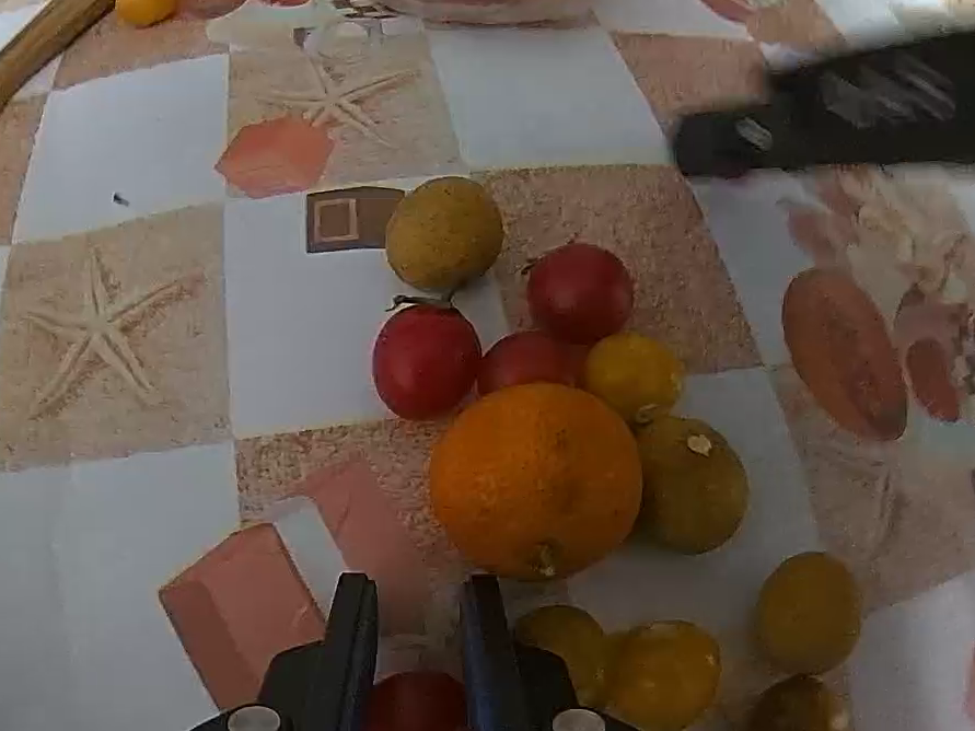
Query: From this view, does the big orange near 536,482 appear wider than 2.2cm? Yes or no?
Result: yes
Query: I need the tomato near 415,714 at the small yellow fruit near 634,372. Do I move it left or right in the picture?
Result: right
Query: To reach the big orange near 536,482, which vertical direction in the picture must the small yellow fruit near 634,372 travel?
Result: down
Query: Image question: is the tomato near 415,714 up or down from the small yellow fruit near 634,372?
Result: down
